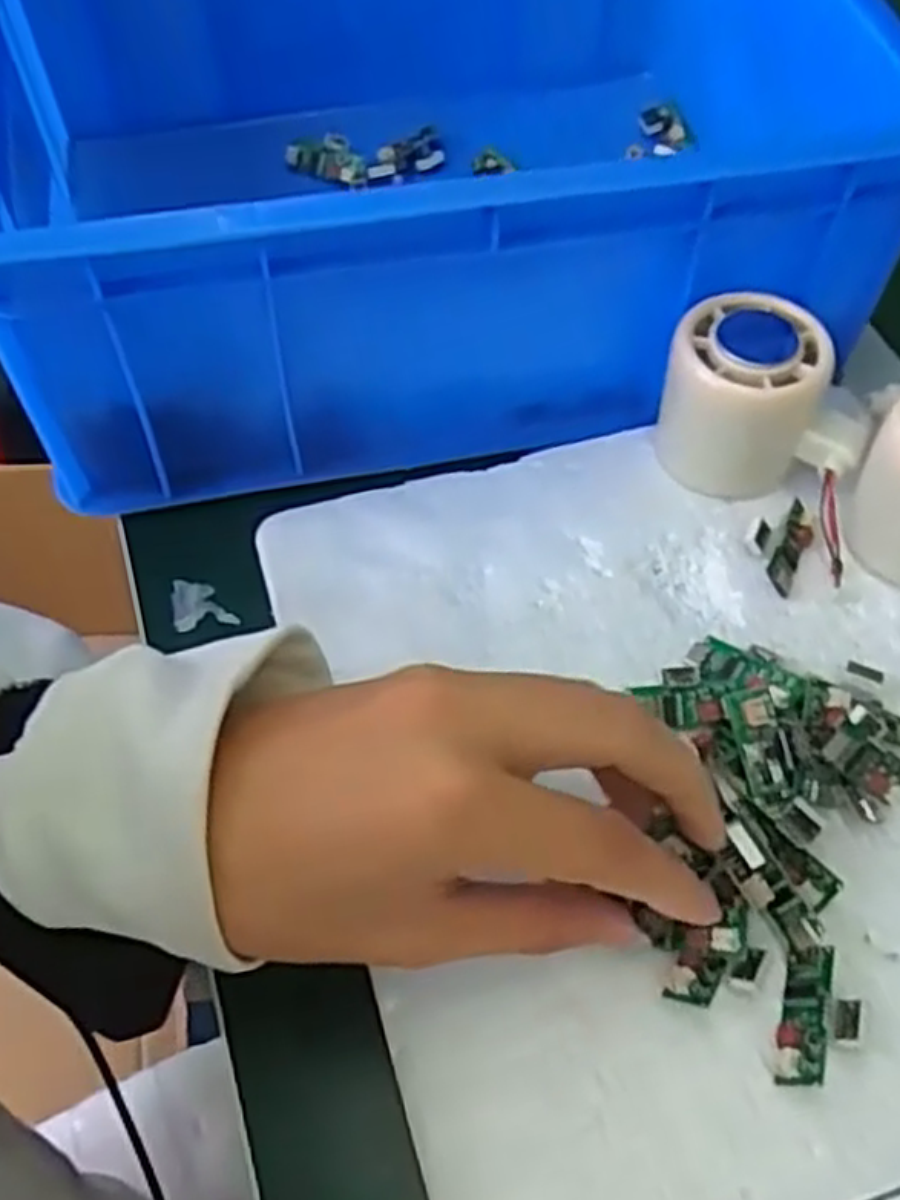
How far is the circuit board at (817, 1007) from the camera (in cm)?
28.2
